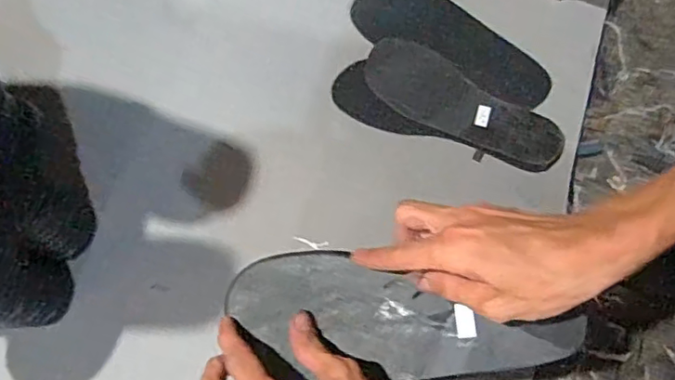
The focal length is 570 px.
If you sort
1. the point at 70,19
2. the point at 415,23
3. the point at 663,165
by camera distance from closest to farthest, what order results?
the point at 663,165
the point at 415,23
the point at 70,19

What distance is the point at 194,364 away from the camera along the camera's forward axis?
0.56 m

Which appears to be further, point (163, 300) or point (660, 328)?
point (163, 300)

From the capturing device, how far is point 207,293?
0.58 m

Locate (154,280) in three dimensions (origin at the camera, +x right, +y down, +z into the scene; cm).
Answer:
(-18.3, 9.2, 59.9)

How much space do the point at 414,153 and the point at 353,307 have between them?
220mm

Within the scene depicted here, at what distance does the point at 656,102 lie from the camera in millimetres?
585

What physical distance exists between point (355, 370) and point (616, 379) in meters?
0.28

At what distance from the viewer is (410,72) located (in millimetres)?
626

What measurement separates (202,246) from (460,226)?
32.1 centimetres

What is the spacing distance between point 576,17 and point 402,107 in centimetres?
22.7

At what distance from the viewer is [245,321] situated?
43.4 cm

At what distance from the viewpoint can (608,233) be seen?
1.095 ft

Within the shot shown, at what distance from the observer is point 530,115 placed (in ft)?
1.95

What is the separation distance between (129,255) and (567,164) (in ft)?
1.53

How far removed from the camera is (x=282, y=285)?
43.7 cm

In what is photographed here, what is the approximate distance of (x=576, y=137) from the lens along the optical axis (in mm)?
588

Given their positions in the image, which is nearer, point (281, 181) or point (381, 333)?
point (381, 333)

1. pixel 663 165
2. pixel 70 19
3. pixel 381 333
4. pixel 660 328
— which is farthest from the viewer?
pixel 70 19

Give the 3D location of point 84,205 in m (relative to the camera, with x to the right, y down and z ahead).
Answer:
(-0.255, 0.017, 0.610)

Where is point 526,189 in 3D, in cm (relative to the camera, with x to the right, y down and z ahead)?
(19.8, -0.1, 57.9)

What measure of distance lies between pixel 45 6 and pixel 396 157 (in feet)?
1.49

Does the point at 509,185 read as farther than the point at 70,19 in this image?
No
